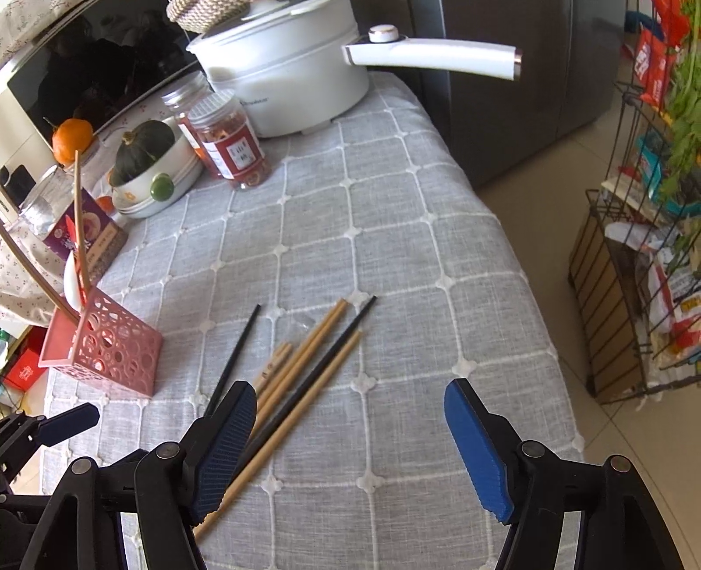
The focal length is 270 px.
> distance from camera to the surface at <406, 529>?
~6.5 inches
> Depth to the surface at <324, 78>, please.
~13.5 inches
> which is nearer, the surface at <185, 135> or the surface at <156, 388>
the surface at <156, 388>
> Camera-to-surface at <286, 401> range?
~9.1 inches
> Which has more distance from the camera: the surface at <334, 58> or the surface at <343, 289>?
the surface at <334, 58>
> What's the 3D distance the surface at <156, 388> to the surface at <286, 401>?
~5.7 inches
